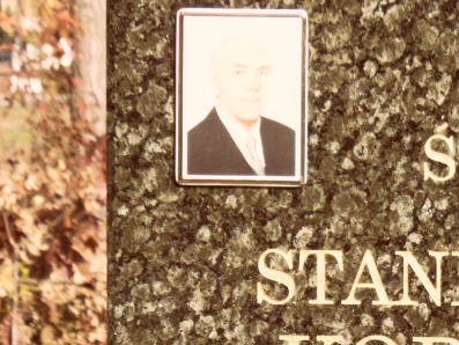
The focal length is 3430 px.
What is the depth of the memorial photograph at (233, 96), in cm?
303.0
